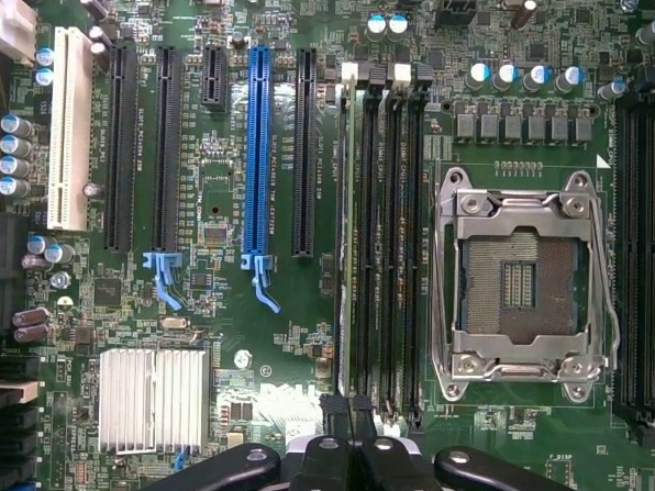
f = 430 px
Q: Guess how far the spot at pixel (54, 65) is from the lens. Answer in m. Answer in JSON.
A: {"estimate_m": 0.183}
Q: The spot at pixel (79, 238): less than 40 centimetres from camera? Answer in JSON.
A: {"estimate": true}
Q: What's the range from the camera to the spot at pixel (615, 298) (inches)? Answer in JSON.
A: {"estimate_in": 7.6}
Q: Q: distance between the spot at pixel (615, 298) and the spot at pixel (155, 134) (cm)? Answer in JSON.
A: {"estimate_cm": 22.1}
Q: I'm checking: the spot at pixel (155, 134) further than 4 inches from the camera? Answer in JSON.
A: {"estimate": true}
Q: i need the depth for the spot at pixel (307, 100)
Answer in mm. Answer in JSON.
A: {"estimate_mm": 194}
